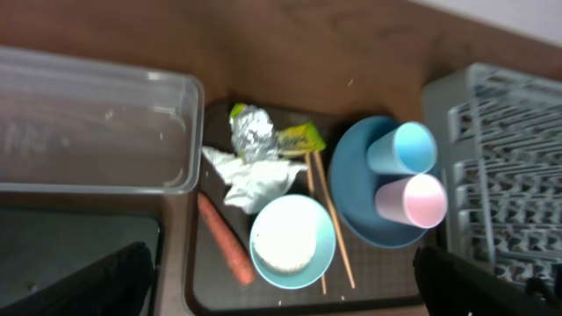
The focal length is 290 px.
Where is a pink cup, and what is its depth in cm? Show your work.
Position in the image: (410, 198)
Edge pixels: (411, 177), (411, 225)
Size in pixels = 225 − 177 = 48 px
Physical size ≈ 6.6 cm
Distance from the camera = focal length × physical size / size in pixels = 290 × 6.6 / 48 = 39.9 cm
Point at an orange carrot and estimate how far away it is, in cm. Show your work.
Position in the image: (239, 262)
Edge pixels: (198, 194), (250, 282)
Size in pixels = √((250 − 198)² + (282 − 194)²) = 102 px
Physical size ≈ 13.3 cm
Distance from the camera = focal length × physical size / size in pixels = 290 × 13.3 / 102 = 37.8 cm
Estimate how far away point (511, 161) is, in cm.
53.4
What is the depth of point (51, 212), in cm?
33.4
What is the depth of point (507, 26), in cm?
65.8
